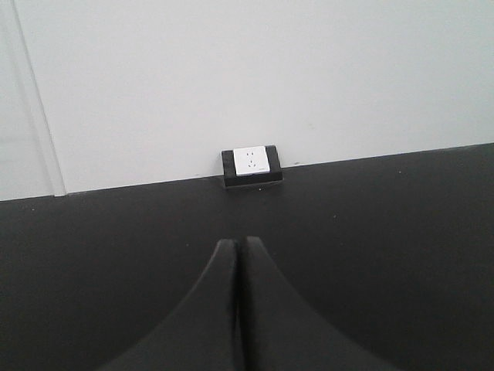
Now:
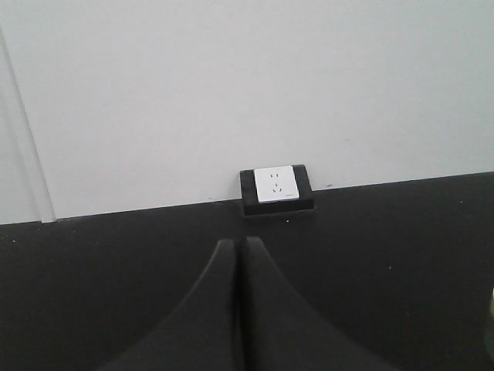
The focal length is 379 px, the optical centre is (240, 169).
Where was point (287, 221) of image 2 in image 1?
[260, 189]
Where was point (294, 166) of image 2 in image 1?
[266, 146]
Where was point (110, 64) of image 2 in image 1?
[113, 62]
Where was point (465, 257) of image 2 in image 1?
[393, 208]
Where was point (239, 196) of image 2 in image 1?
[221, 172]
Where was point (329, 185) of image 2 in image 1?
[297, 163]
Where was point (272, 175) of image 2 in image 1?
[248, 154]
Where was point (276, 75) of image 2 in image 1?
[249, 70]
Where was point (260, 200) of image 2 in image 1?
[238, 173]
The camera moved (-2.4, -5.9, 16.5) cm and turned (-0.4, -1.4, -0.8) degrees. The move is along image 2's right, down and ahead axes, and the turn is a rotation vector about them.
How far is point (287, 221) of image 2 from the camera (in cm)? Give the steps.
Same point in image 1: (260, 189)
Lens distortion: small
With the camera's turn undone = (260, 189) rotated by (0.4, 1.4, 0.8) degrees = (269, 187)
Shift in y = 187 − 221 = -34 px
Pixels from centre = 187 − 169 = 18 px
Depth = (focal length × move down − pixels from centre × move ahead) / shift = (379 × (-5.9) − 18 × 16.5) / (-34) = (-2236.1 − 297) / (-34) = -2533.1 / (-34) = 74.5 cm
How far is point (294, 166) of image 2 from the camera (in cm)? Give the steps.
Same point in image 1: (266, 146)
Lens distortion: small
With the camera's turn undone = (266, 146) rotated by (0.4, 1.4, 0.8) degrees = (276, 144)
Shift in y = 144 − 166 = -22 px
Pixels from centre = 144 − 169 = -25 px
Depth = (focal length × move down − pixels from centre × move ahead) / shift = (379 × (-5.9) − (-25) × 16.5) / (-22) = (-2236.1 − (-412.5)) / (-22) = -1823.6 / (-22) = 82.9 cm
